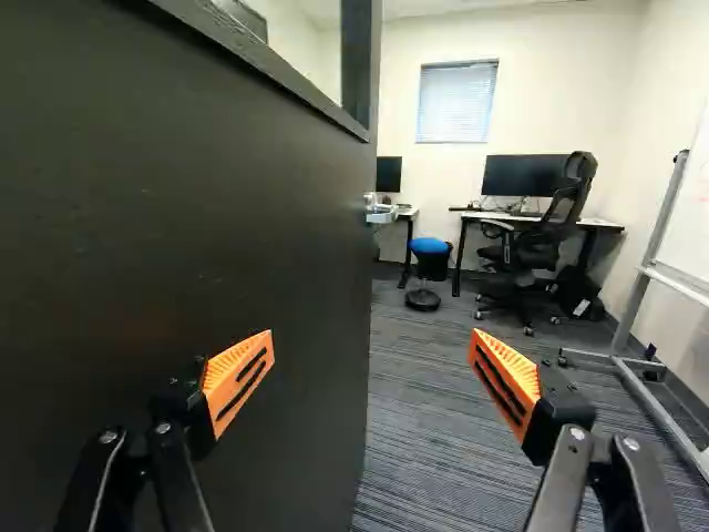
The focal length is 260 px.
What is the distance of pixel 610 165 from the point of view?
2310 millimetres

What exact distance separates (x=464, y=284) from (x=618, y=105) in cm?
201.3

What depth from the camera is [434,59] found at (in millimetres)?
2481

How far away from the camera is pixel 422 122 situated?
2.682 metres

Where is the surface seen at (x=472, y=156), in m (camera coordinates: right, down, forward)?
(1.087, -1.225, 2.643)

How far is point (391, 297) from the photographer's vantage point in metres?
2.562

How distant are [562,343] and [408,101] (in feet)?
8.472

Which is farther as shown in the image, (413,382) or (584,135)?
(584,135)

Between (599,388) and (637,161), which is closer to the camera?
(599,388)

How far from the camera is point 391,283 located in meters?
2.887

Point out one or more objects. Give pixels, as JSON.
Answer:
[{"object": "silver lever handle", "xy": [381, 213]}, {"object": "flat black door", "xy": [223, 211]}]

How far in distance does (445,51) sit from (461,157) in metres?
0.957

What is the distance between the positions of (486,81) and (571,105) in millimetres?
765

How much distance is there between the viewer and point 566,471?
0.294ft

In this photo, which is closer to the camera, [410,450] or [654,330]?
[410,450]

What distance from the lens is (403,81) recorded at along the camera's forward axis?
2619mm

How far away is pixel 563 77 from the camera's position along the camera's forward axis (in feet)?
7.334

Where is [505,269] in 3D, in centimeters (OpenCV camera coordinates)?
(112.2, -6.9, 209.1)
